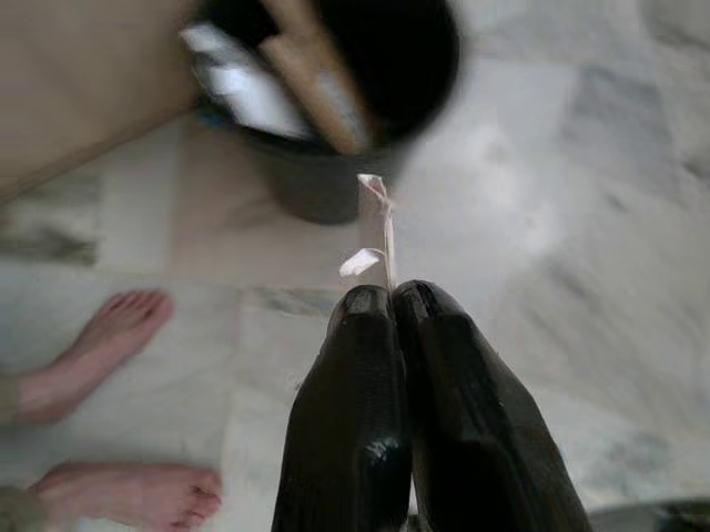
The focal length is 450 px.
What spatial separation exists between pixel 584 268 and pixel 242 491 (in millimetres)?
650

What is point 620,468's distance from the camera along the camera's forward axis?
2.181 ft

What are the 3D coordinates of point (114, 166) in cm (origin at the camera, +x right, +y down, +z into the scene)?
(-43.8, -17.6, 80.5)

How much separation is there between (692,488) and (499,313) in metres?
0.376

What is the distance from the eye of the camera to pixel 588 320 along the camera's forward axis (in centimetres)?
73.8

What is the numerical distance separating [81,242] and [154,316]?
20.1 centimetres

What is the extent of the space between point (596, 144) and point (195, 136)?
74.8 centimetres

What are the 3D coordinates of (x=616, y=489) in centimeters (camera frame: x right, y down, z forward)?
(37.7, 32.9, 65.6)

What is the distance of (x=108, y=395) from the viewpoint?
66.2 centimetres

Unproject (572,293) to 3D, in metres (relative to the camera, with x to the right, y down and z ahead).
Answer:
(0.359, 0.048, 0.752)

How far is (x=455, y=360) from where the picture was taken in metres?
0.065

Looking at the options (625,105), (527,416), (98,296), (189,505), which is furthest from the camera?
(625,105)

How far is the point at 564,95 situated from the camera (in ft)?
2.799

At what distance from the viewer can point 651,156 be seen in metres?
0.845

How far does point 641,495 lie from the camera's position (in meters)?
0.657

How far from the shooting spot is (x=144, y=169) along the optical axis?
805mm

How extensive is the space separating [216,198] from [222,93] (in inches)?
13.23

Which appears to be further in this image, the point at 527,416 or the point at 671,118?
the point at 671,118

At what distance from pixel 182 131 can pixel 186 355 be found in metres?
0.422

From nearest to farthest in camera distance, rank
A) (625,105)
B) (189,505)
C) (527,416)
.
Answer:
(527,416)
(189,505)
(625,105)

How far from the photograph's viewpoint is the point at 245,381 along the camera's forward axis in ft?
2.187

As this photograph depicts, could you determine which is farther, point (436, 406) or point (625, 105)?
point (625, 105)

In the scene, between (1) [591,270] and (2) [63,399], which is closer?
(2) [63,399]
